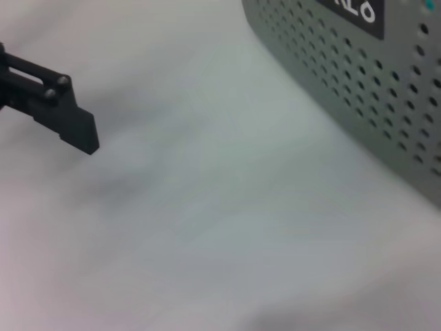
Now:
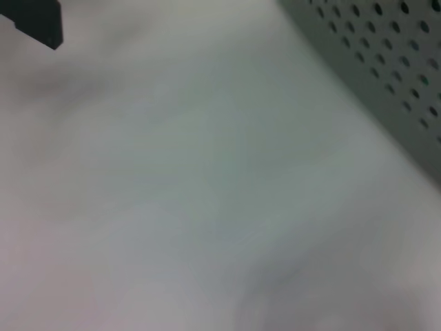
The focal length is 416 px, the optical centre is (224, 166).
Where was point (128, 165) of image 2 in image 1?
[186, 245]
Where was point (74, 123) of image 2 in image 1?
[141, 212]
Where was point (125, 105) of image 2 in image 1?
[182, 194]
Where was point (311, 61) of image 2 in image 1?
[345, 141]
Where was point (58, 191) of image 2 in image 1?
[127, 273]
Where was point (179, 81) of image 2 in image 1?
[228, 169]
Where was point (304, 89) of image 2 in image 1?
[341, 167]
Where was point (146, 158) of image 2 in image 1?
[202, 239]
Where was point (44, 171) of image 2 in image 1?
[115, 256]
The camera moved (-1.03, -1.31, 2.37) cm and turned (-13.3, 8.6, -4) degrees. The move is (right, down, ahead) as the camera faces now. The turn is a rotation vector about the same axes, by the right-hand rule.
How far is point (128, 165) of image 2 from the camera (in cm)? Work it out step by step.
Match in image 1: (186, 245)
Lens distortion: small
Without the rotation = (186, 245) rotated by (13.3, -8.6, 4) degrees = (120, 143)
Parallax in y = 143 - 165 = -22 px
Pixels from centre = 143 - 166 = -23 px
Depth = (focal length × move down - pixels from centre × move ahead) / parallax = (416 × (-1.31) - (-23) × 2.37) / (-22) = (-544.96 - (-54.51)) / (-22) = -490.45 / (-22) = 22.3 cm
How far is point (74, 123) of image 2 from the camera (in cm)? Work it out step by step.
Match in image 1: (141, 212)
Lens distortion: small
Without the rotation = (141, 212) rotated by (13.3, -8.6, 4) degrees = (73, 106)
Parallax in y = 106 - 123 = -17 px
Pixels from centre = 106 - 166 = -60 px
Depth = (focal length × move down - pixels from centre × move ahead) / parallax = (416 × (-1.31) - (-60) × 2.37) / (-17) = (-544.96 - (-142.2)) / (-17) = -402.76 / (-17) = 23.7 cm
